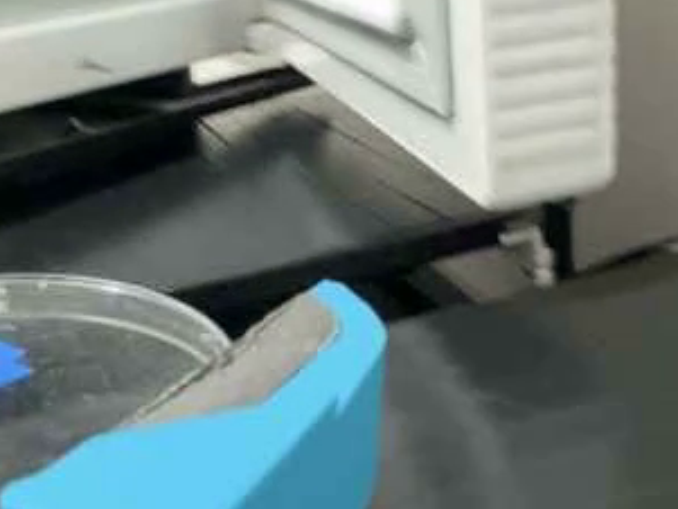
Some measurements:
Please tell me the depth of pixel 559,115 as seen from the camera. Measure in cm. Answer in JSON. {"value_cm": 24.7}
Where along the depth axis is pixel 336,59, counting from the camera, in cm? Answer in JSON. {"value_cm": 38.7}
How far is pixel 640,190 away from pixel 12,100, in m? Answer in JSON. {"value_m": 0.276}
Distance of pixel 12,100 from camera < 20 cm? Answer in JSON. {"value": false}
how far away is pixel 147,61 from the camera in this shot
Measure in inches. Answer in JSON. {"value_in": 19.5}
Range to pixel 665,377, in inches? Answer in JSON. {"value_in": 8.9}
